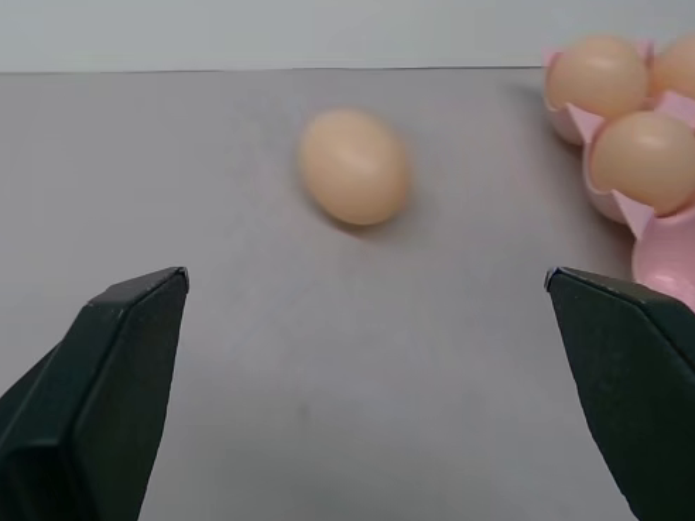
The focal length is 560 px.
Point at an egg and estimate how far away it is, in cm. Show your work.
Position in the image: (353, 160)
Endpoints: (354, 110), (354, 223)
Apparent size = 223 - 110 = 113 px
Real size ~ 4.4 cm
Distance = focal length * real size / apparent size = 560 * 4.4 / 113 = 21.8 cm
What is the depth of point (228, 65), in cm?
27.5
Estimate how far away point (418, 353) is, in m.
0.201
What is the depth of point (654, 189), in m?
0.207
